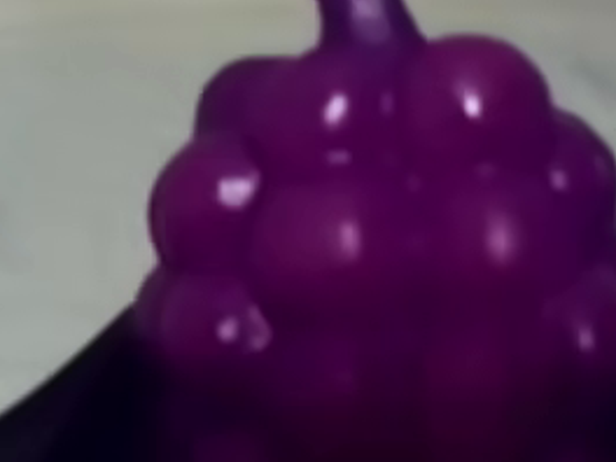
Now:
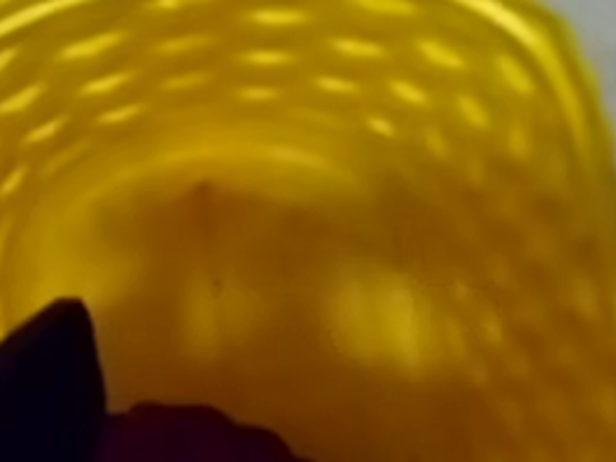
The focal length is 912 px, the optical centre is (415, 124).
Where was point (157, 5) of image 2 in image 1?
hidden
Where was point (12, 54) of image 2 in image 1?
hidden
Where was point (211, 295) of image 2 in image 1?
hidden
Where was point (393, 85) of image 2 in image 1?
hidden
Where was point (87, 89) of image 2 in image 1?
hidden
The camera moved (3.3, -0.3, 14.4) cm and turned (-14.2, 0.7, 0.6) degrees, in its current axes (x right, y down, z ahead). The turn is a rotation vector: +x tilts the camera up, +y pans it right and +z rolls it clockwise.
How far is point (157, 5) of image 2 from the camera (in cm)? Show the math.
Match in image 1: hidden, so can't triangulate
Depth by eye ≈ 21.6 cm
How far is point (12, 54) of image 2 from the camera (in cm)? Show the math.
Match in image 1: hidden, so can't triangulate
Depth by eye ≈ 20.4 cm
